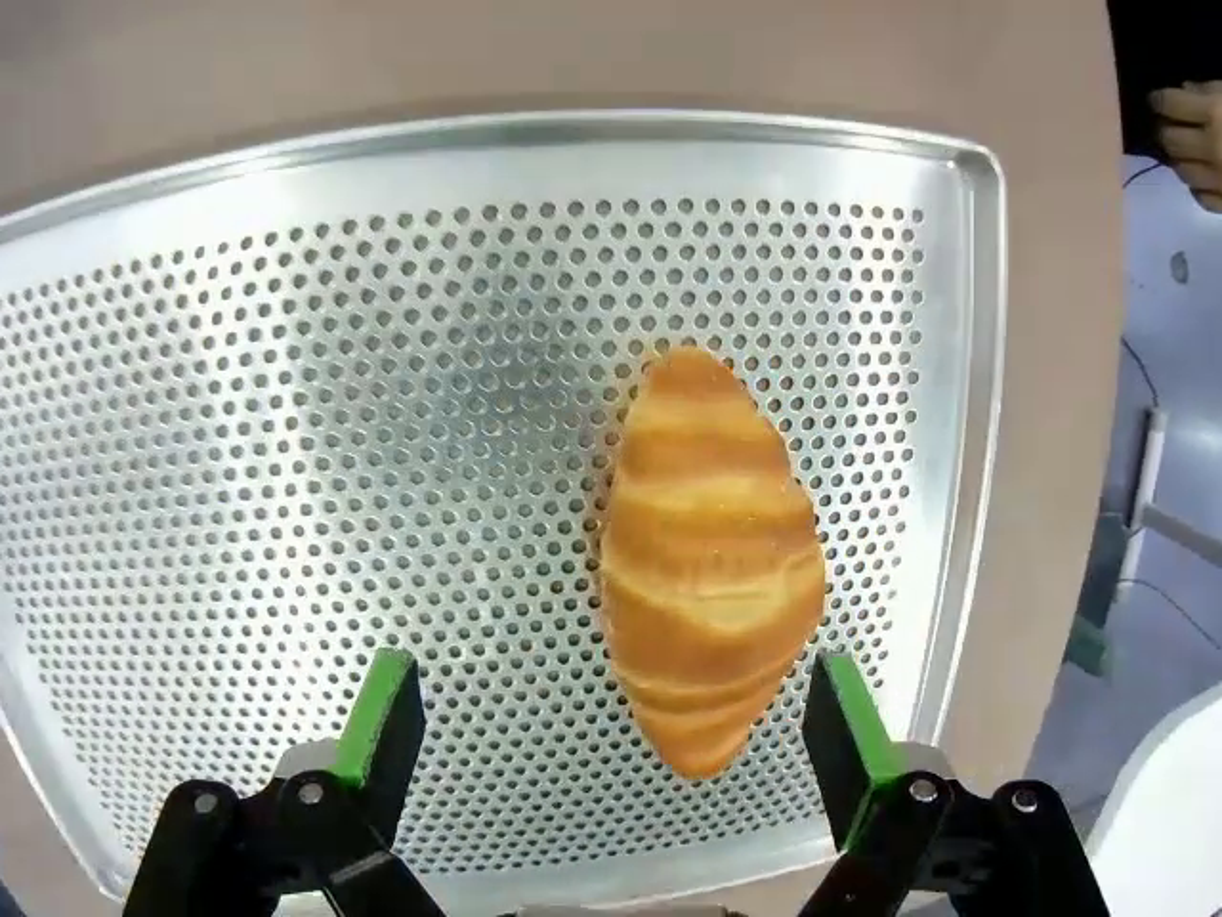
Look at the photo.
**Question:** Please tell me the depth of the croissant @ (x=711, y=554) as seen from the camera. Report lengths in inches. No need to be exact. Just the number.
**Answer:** 7

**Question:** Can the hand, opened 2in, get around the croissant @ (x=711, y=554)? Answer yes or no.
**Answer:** No

